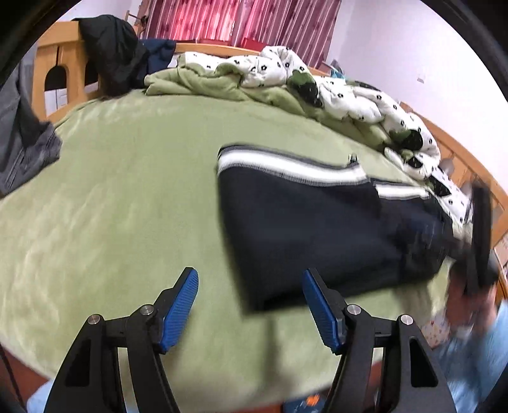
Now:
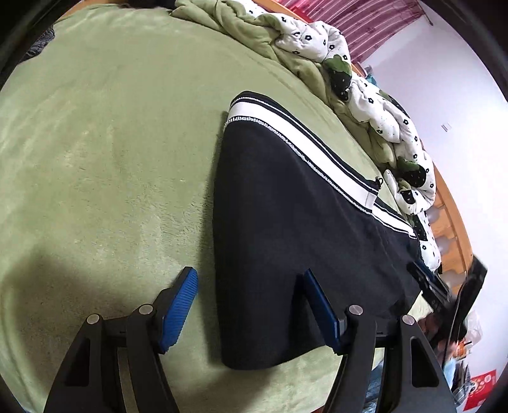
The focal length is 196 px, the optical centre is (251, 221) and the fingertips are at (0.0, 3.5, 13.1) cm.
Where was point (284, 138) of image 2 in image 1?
[264, 170]
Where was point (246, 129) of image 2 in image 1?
[233, 174]
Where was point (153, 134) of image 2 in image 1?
[173, 198]
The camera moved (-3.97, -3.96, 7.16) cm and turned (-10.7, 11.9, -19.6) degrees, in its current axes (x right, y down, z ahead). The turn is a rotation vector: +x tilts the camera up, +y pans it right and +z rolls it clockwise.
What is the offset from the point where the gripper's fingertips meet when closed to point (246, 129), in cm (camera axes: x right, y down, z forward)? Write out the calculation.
Same point in image 1: (233, 174)
Lens distortion: small
With the camera's turn undone = (233, 174) rotated by (10.7, -11.9, 19.6) degrees = (214, 120)
Parallax in x = 214 - 246 = -32 px
Pixels from centre = 214 - 251 = -37 px
Depth = (focal length * move right - pixels from centre * move ahead) / parallax = (196 * (-3.97) - (-37) * 7.16) / (-32) = (-778.12 - (-264.92)) / (-32) = -513.2 / (-32) = 16.0 cm
Right of the camera: about -0.4 cm
Down from the camera: about -8.2 cm
From the fingertips = (right, down, depth) - fingertips = (-0.4, -8.2, 16.0) - (0.0, 3.5, 13.1) = (-0.4, -11.7, 2.9) cm
Between the fingers? no
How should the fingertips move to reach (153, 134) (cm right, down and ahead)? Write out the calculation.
Same point in image 1: (173, 198)
Lens distortion: too large to triangulate
Depth: about 13.0 cm
Right of the camera: about -7.7 cm
Down from the camera: about -6.9 cm
From the fingertips = (right, down, depth) - fingertips = (-7.7, -6.9, 13.0) - (0.0, 3.5, 13.1) = (-7.7, -10.4, -0.1) cm
Between the fingers? no
